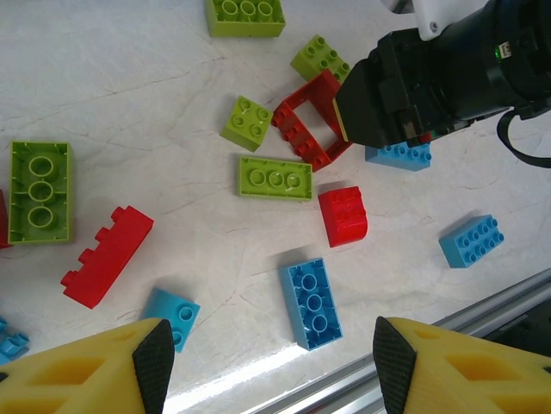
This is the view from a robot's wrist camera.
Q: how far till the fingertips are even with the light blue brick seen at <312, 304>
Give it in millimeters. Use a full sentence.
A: The forward offset of the light blue brick seen at <312, 304> from the gripper's fingertips along the approach axis is 137 millimeters.
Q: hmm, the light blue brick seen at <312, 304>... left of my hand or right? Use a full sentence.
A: To reach the light blue brick seen at <312, 304>, the hand has to go right.
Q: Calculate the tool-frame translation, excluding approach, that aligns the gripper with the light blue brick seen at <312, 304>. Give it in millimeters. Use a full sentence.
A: It's 32 millimeters to the right and 111 millimeters down in the gripper's frame.
